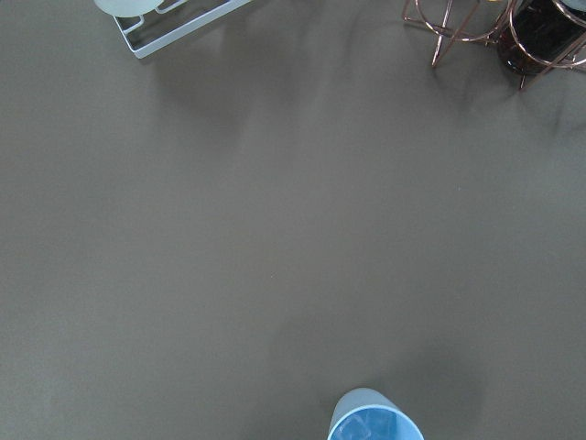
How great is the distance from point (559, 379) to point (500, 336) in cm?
6.6

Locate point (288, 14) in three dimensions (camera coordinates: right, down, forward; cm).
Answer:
(-0.5, -21.6, 44.1)

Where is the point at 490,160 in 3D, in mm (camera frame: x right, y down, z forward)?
(193, -61, 418)

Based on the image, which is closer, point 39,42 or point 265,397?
point 265,397

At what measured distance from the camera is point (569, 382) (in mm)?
394

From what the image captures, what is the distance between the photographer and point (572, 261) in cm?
40.6

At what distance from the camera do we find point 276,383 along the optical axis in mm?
402

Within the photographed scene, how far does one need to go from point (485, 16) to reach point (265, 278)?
1.136 ft

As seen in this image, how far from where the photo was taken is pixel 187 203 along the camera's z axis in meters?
0.424

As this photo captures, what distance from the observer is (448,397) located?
39.6 cm

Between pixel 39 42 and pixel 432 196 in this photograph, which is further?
pixel 39 42

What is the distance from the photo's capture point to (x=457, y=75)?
0.428 meters

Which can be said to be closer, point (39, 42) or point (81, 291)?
point (81, 291)

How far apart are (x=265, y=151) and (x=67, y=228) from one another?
0.213m

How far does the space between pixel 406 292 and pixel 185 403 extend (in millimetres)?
235

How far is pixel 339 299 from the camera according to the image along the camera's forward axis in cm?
40.9

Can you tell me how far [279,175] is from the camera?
0.424 meters

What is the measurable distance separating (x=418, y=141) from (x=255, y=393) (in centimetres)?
29.0

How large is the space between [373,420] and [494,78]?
1.155 feet

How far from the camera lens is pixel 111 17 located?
446 millimetres

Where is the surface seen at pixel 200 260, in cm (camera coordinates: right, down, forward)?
(-9.1, 3.7, 41.7)
